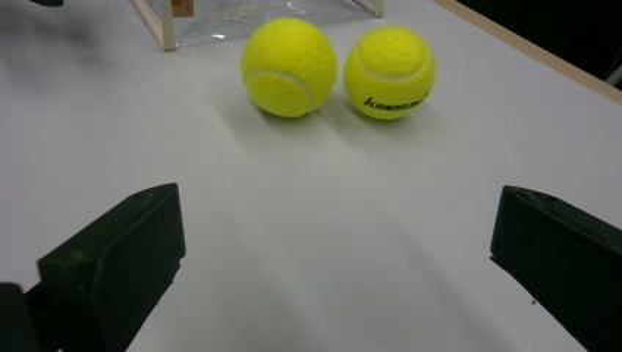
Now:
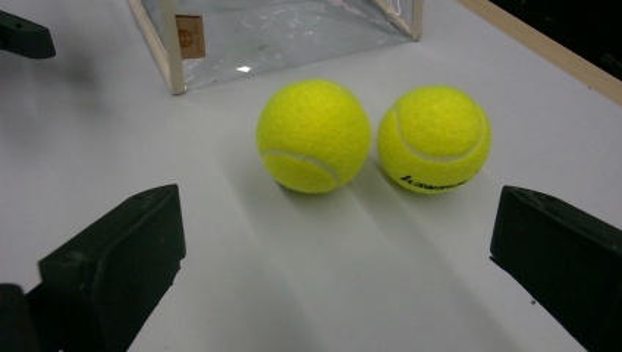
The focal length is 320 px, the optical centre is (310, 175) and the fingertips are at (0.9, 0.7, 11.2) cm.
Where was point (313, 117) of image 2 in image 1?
[288, 40]
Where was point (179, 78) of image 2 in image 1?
[171, 34]
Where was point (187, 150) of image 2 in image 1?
[180, 92]
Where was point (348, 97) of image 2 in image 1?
[316, 28]
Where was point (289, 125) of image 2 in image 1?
[269, 47]
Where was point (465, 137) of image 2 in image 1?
[412, 59]
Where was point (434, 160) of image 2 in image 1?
[389, 79]
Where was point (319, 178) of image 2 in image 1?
[294, 93]
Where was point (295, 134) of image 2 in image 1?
[274, 53]
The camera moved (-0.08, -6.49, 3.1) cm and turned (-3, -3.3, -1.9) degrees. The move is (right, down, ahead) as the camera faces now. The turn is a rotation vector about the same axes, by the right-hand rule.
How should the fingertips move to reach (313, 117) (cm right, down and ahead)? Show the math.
Same point in image 1: (288, 40)
Lens distortion: small
Corrected for the turn = (288, 40) rotated by (3, 3.3, 1.9) degrees = (311, 20)
Shift in y = 20 − 117 = -97 px
Pixels from centre = 20 − 175 = -155 px
Depth = (focal length × move down − pixels from centre × move ahead) ÷ shift = (320 × (-6.49) − (-155) × 3.1) ÷ (-97) = (-2076.8 − (-480.5)) ÷ (-97) = -1596.3 ÷ (-97) = 16.5 cm
Right of the camera = (x − centre x) × depth ÷ focal length = (313 − 310) × 16.5 ÷ 320 = 0.2 cm
Down from the camera = (y − centre y) × depth ÷ focal length = (117 − 175) × 16.5 ÷ 320 = -3.0 cm
Offset = (right, down, depth) − fingertips = (0.2, -3.0, 16.5) − (0.9, 0.7, 11.2) = (-0.7, -3.7, 5.3) cm
Between the fingers? no
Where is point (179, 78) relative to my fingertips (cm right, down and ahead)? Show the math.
Same point in image 1: (171, 34)
Lens distortion: small
Corrected for the turn = (171, 34) rotated by (3, 3.3, 1.9) degrees = (194, 13)
Shift in y = 13 − 78 = -65 px
Pixels from centre = 13 − 175 = -162 px
Depth = (focal length × move down − pixels from centre × move ahead) ÷ shift = (320 × (-6.49) − (-162) × 3.1) ÷ (-65) = (-2076.8 − (-502.2)) ÷ (-65) = -1574.6 ÷ (-65) = 24.2 cm
Right of the camera = (x − centre x) × depth ÷ focal length = (179 − 310) × 24.2 ÷ 320 = -9.9 cm
Down from the camera = (y − centre y) × depth ÷ focal length = (78 − 175) × 24.2 ÷ 320 = -7.3 cm
Offset = (right, down, depth) − fingertips = (-9.9, -7.3, 24.2) − (0.9, 0.7, 11.2) = (-10.8, -8.0, 13.0) cm
Between the fingers? no
